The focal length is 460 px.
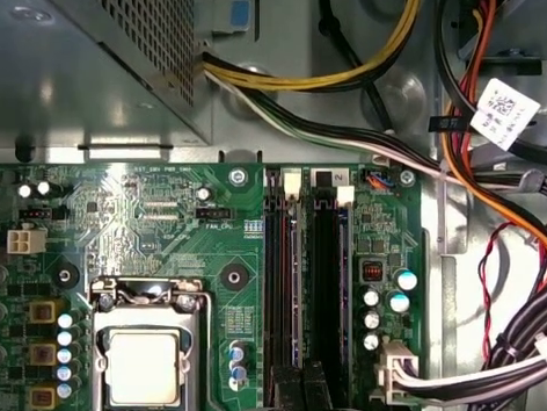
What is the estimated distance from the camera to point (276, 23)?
21.1 centimetres

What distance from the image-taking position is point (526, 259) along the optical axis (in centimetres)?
20.9

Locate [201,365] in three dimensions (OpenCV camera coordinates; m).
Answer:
(-0.031, 0.068, 0.196)

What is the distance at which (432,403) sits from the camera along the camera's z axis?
0.16 meters

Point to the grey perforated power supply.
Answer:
(79, 26)

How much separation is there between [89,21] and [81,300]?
0.15m

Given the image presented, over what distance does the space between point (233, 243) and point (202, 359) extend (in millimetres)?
51

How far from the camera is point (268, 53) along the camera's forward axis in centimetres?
21.1

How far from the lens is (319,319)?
189mm

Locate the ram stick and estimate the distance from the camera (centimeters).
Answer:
(328, 268), 19.0 centimeters

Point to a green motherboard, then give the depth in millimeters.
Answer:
(172,222), 200 millimeters

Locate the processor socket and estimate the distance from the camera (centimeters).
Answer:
[140,368], 19.2 centimeters

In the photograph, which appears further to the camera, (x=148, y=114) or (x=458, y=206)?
(x=458, y=206)

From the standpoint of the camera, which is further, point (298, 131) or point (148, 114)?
point (298, 131)

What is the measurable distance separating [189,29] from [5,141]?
9.6 cm

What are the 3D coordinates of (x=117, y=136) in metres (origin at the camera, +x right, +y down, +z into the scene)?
(-0.063, -0.028, 0.185)

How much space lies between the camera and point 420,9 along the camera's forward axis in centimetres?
20.4

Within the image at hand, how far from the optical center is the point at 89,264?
0.20 meters

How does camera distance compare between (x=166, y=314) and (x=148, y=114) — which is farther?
(x=166, y=314)

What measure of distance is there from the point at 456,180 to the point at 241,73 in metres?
0.09

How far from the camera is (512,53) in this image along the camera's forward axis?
0.20 metres
